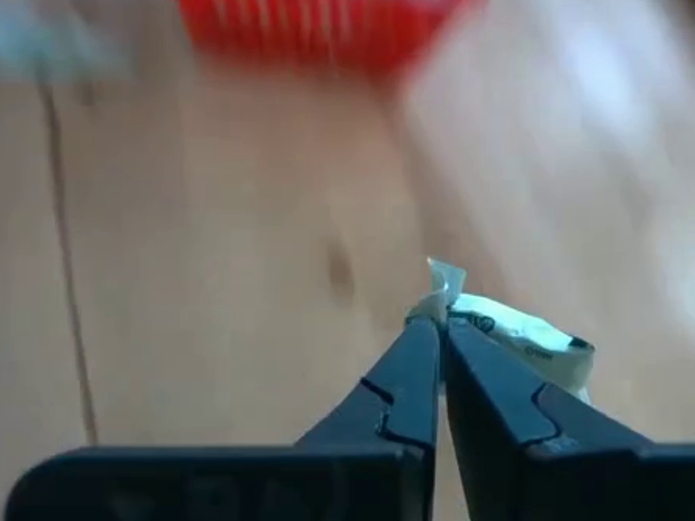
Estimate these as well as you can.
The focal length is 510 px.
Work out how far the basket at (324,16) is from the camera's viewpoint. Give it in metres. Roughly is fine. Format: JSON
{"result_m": 0.18}
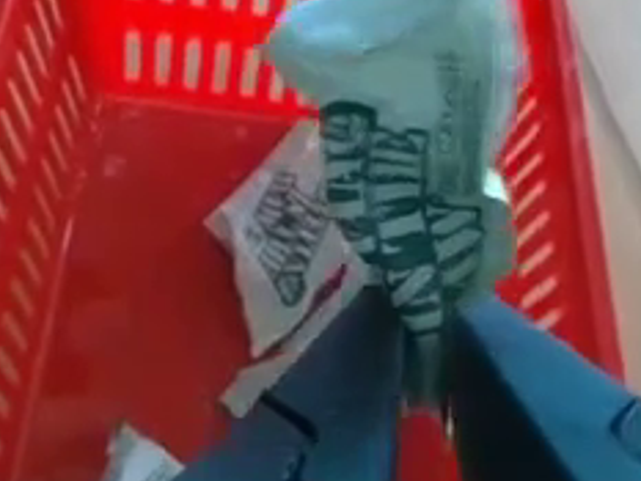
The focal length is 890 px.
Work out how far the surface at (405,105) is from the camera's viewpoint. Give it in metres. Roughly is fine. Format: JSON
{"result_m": 0.09}
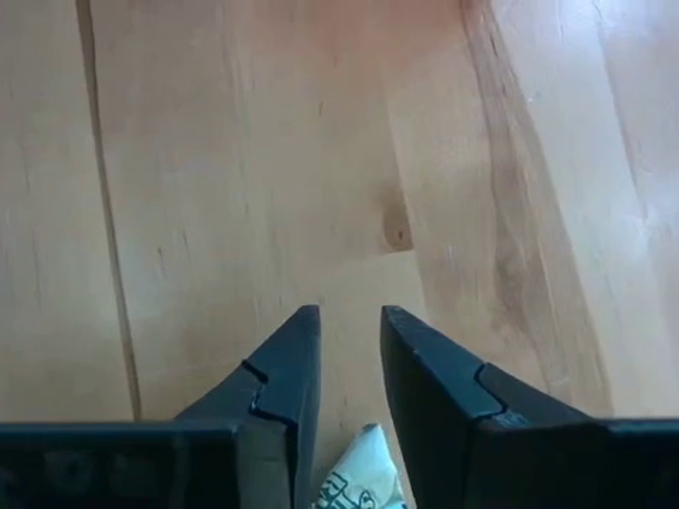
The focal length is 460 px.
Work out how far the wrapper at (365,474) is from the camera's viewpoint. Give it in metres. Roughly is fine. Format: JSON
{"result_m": 0.12}
